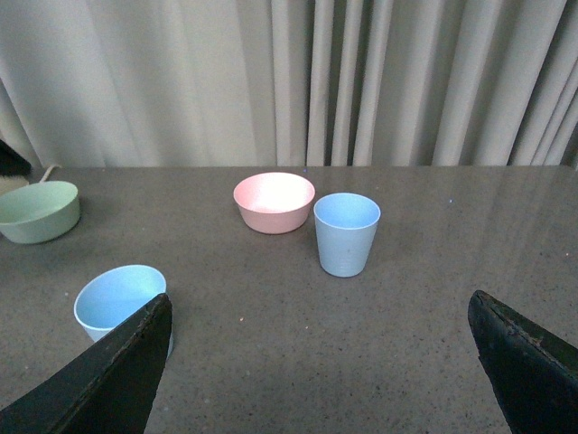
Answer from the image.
Prompt: How far apart are the jaw tips and the cup near (346, 216)? Measure in millimetres. Format: JSON
Response: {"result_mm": 366}

